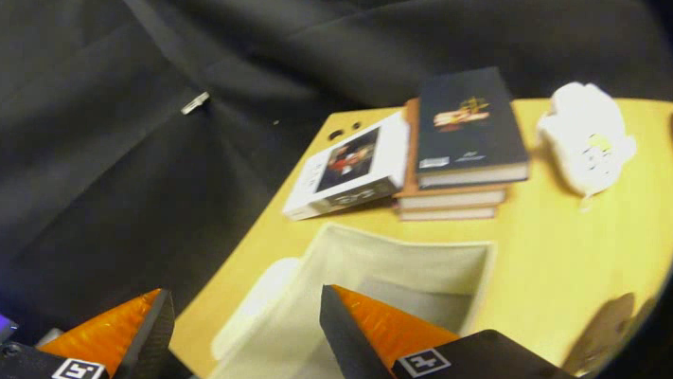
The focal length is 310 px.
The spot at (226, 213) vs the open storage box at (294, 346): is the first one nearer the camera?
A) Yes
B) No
B)
